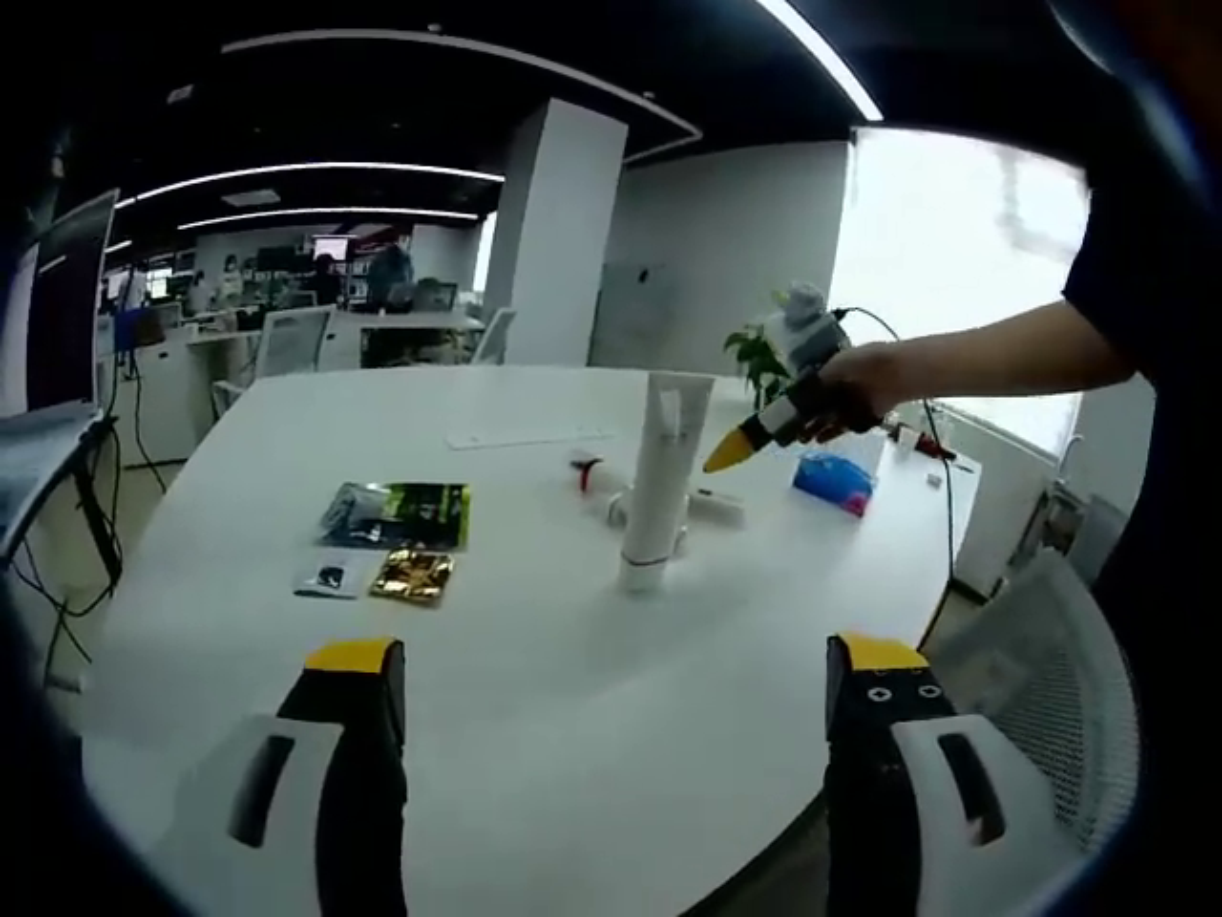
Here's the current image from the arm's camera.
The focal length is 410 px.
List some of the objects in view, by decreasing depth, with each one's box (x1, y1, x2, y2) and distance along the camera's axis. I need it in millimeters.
1. gray mesh chair: [472, 308, 517, 365], 2014 mm
2. green potted plant: [724, 325, 790, 411], 1056 mm
3. blue package: [792, 451, 874, 516], 578 mm
4. gold foil packet: [370, 548, 454, 604], 297 mm
5. white tube: [619, 373, 714, 592], 280 mm

